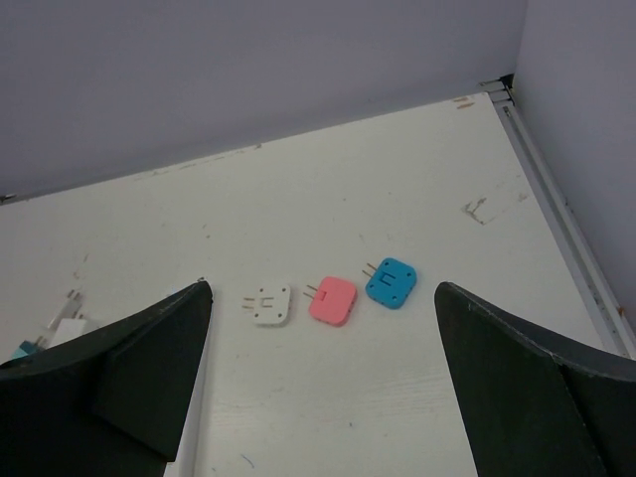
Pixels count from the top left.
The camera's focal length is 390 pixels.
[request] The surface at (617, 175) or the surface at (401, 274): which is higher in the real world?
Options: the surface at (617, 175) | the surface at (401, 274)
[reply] the surface at (617, 175)
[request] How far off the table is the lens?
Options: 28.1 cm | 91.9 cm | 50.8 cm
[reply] 50.8 cm
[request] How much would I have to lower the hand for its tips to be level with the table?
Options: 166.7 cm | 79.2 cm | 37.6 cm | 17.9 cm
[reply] 37.6 cm
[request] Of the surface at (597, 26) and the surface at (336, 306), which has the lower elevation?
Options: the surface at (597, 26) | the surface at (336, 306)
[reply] the surface at (336, 306)
